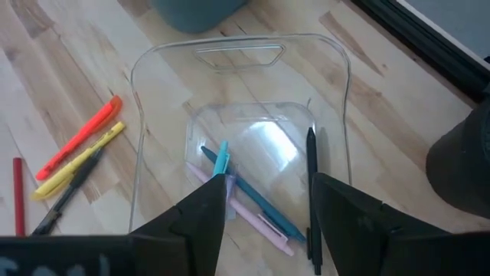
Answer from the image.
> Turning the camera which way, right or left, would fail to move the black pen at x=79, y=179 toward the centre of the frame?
right
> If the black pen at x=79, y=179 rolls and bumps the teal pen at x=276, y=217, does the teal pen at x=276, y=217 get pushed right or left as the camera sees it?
right
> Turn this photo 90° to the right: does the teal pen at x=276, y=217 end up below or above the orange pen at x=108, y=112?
below
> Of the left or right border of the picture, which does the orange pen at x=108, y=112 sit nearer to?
left
